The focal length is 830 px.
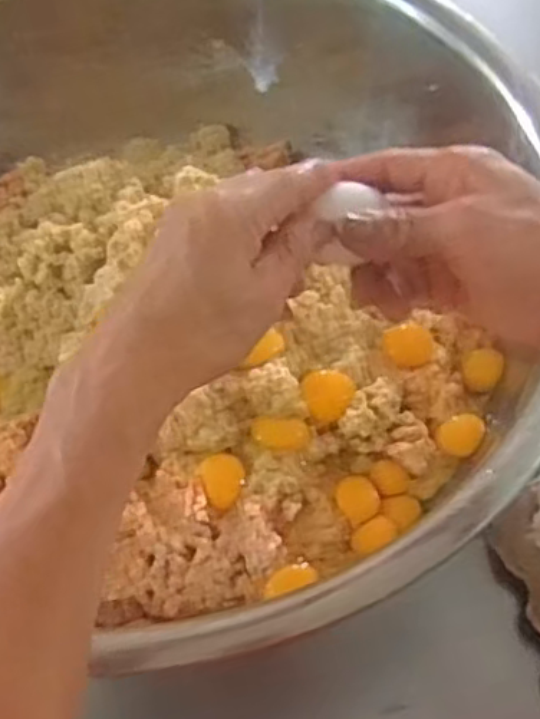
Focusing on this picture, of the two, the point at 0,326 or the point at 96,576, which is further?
the point at 0,326

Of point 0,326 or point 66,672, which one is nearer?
point 66,672

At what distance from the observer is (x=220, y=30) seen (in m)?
0.831

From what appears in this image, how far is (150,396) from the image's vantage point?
1.153ft

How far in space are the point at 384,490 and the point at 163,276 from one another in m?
0.304

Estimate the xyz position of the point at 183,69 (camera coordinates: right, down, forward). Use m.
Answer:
(-0.088, -0.285, 0.866)

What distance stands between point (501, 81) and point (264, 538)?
1.342 feet

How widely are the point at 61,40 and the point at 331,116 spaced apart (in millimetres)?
267

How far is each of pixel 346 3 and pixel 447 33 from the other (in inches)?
3.87

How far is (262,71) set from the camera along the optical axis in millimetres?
846

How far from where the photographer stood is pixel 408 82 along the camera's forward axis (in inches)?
30.00

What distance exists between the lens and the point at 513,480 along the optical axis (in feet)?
1.671

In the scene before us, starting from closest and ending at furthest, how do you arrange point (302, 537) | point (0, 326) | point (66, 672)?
point (66, 672) → point (302, 537) → point (0, 326)

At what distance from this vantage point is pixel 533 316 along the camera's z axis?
0.400m

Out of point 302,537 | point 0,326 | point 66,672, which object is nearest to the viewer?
point 66,672

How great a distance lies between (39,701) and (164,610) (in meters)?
0.258

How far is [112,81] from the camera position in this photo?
0.871 metres

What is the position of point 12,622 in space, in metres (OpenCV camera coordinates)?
(-0.100, 0.103, 0.309)

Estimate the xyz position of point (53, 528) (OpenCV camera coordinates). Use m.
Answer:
(-0.088, 0.070, 0.327)

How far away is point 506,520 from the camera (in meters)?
0.673

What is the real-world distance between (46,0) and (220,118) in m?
0.207

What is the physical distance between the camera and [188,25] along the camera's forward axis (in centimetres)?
82.7
